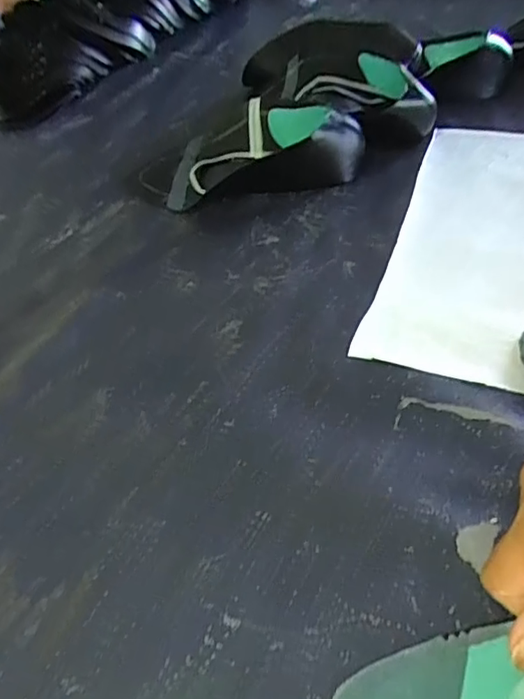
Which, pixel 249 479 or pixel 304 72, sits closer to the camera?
pixel 249 479

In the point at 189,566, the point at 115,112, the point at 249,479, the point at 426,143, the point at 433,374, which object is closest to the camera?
the point at 189,566

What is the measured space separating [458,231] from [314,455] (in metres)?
0.265

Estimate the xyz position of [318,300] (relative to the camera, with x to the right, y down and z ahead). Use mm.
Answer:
(46, -40, 450)

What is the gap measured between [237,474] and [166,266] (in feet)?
0.746

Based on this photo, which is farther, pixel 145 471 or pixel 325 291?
pixel 325 291

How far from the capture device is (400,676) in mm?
249

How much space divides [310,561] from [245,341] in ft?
0.582

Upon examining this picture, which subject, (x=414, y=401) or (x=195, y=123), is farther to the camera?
(x=195, y=123)

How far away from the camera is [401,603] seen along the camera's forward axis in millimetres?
276

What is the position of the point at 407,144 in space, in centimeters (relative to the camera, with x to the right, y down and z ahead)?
(16.2, -22.7, 61.7)

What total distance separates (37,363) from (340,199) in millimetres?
327

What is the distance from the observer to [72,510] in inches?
13.18

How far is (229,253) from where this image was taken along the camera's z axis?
50.1 cm

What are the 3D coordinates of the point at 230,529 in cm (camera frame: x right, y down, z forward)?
(-1.8, 10.2, 31.5)

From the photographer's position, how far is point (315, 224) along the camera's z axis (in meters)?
0.527

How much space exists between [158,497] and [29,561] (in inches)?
3.07

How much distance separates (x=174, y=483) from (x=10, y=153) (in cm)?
55.1

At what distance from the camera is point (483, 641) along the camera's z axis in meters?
0.260

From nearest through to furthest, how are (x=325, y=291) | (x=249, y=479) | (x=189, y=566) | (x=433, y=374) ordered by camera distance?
(x=189, y=566)
(x=249, y=479)
(x=433, y=374)
(x=325, y=291)

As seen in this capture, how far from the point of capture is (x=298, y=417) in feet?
1.198

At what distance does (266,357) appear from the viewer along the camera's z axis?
411mm

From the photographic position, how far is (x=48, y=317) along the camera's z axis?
46.0cm
